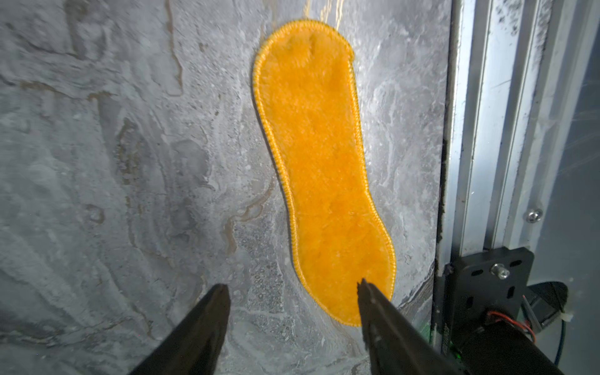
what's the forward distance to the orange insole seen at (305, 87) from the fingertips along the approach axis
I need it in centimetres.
6.9

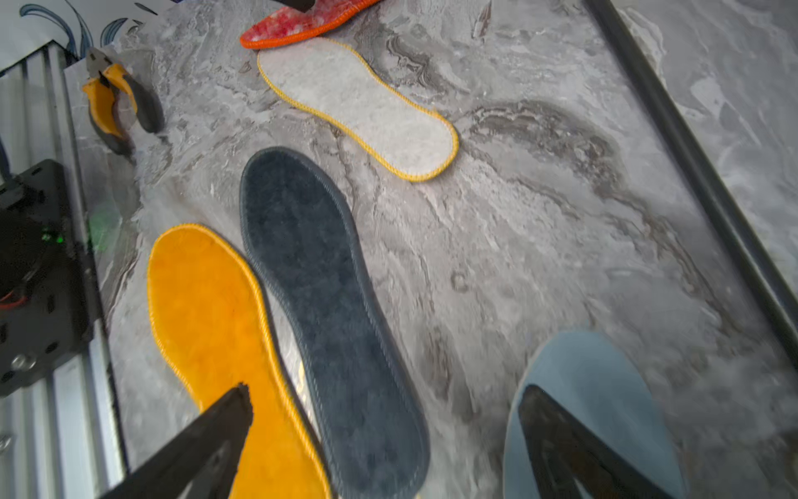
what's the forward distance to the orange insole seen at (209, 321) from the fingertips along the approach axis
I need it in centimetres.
9.1

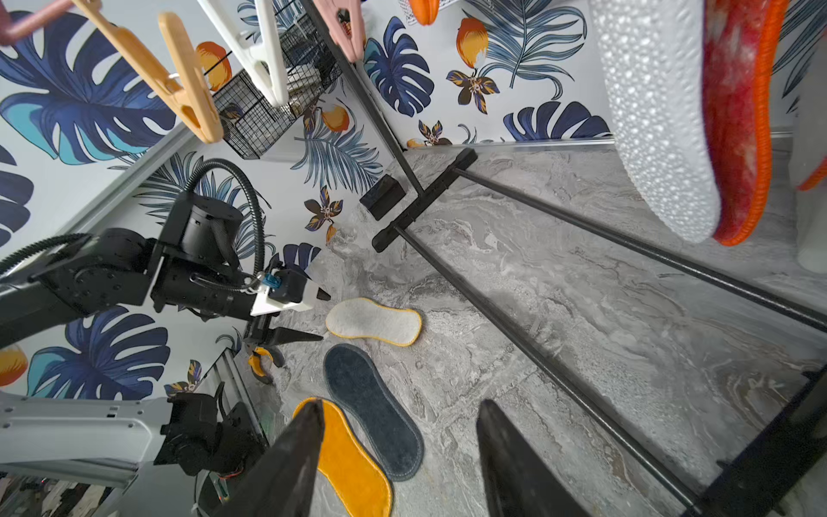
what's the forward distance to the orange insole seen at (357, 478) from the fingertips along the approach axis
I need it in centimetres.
15.8

